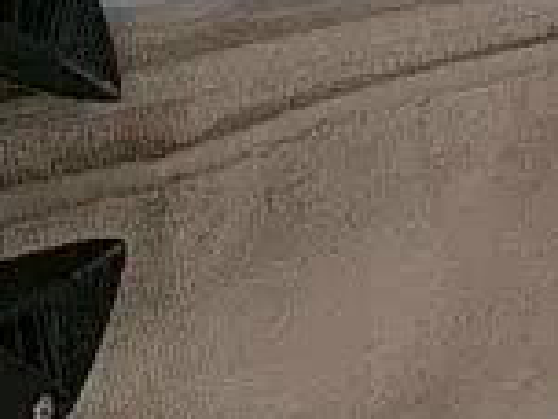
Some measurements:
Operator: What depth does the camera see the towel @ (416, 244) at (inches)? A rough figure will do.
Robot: 10 inches.
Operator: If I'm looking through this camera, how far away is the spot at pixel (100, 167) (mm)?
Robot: 213 millimeters.
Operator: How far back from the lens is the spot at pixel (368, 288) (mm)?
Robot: 257 millimeters.
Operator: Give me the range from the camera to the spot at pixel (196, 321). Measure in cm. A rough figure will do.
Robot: 23 centimeters.
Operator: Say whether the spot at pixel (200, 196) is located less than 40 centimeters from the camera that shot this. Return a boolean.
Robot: True
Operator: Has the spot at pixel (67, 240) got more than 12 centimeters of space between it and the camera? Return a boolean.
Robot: True
